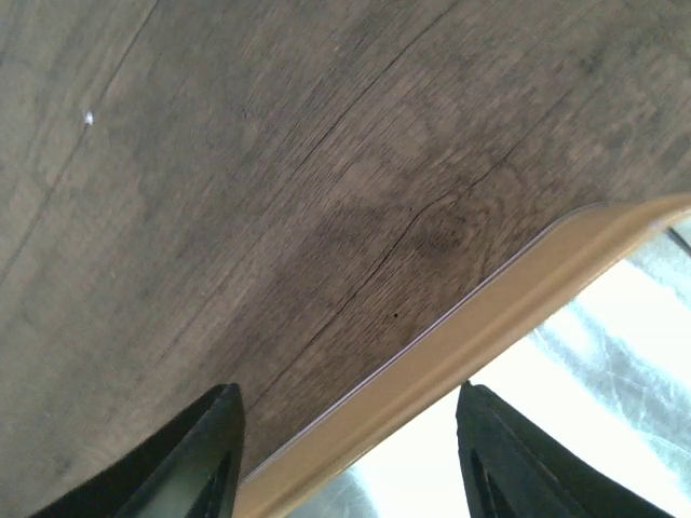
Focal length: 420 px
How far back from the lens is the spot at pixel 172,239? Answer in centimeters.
16.1 centimeters
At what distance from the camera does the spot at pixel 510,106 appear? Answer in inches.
5.0 inches
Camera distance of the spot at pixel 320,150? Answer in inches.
5.7 inches
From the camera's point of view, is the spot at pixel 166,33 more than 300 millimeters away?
no
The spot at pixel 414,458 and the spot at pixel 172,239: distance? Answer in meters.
0.119 meters
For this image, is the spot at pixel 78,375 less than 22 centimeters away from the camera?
yes
